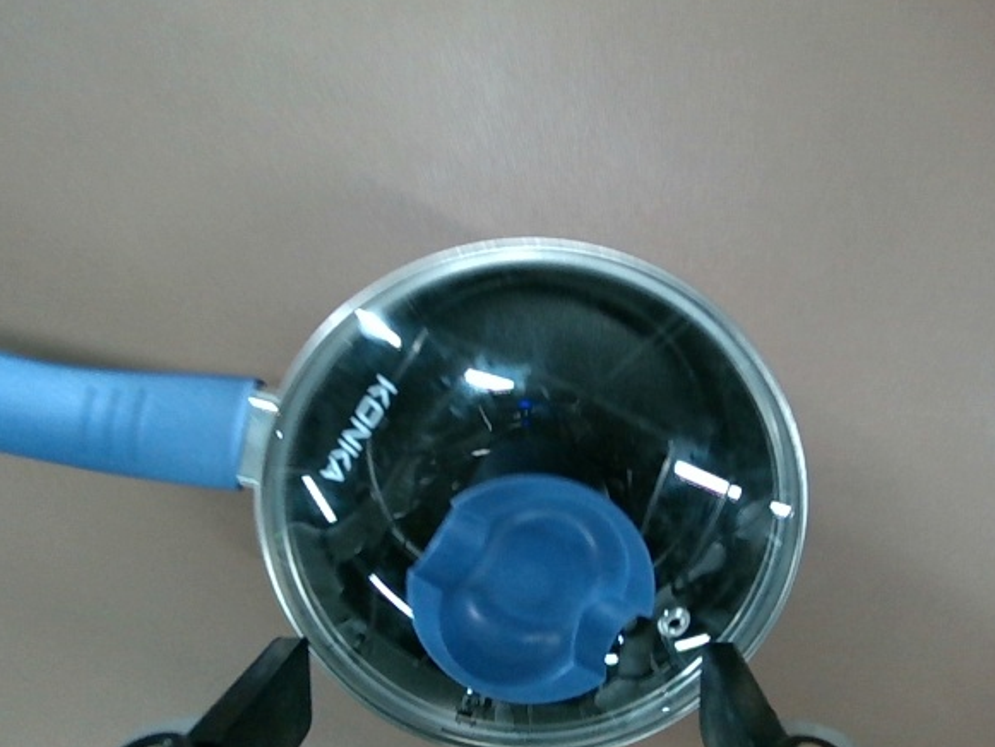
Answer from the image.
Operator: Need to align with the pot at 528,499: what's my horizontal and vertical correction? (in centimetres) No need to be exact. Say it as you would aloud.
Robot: right: one centimetre, up: four centimetres
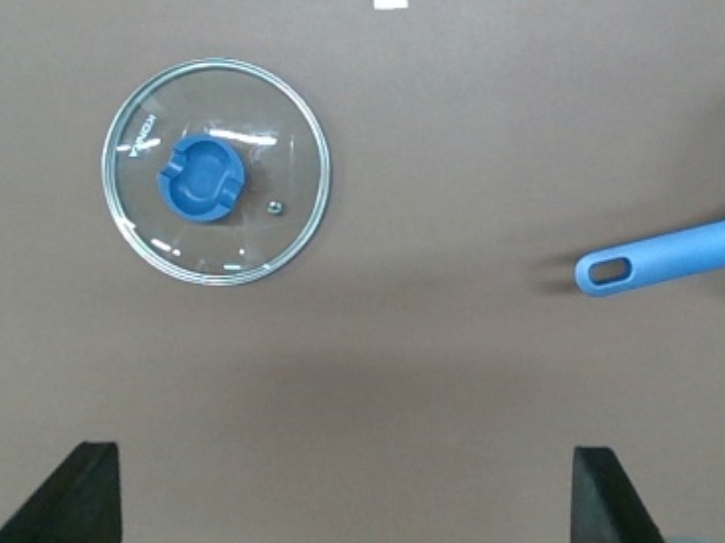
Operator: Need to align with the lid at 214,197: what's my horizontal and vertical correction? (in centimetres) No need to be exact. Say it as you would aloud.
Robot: left: twelve centimetres, up: one centimetre
